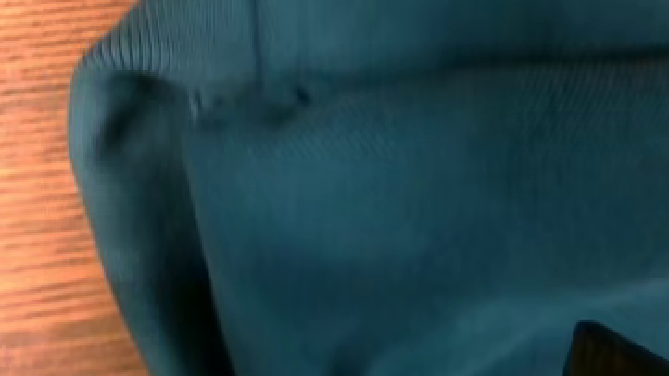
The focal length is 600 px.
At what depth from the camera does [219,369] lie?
0.487 ft

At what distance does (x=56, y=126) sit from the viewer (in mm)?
129

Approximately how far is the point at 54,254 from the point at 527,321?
0.401 feet

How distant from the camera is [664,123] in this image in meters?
0.16

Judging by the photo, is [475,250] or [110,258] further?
[475,250]

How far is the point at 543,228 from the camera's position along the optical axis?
159mm

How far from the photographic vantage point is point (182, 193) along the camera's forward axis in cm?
13.6

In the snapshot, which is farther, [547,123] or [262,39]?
[547,123]

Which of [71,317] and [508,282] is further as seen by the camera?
[508,282]

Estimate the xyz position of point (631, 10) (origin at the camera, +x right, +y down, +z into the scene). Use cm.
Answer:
(7.5, -4.6, 15.7)

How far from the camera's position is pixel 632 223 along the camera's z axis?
16.5 centimetres

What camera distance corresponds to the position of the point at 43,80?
12.6 centimetres

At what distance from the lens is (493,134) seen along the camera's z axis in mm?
150

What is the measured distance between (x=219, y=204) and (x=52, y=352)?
55mm

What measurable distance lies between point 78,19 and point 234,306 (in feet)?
0.24

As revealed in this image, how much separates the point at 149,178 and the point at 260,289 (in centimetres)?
3.7

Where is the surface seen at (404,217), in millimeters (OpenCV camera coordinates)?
(17, 7, 149)

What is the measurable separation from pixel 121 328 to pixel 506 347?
10.2 centimetres

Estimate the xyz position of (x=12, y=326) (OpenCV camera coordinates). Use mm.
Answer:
(-76, 33, 138)

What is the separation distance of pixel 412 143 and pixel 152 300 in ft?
0.23

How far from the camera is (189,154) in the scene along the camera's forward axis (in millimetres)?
133
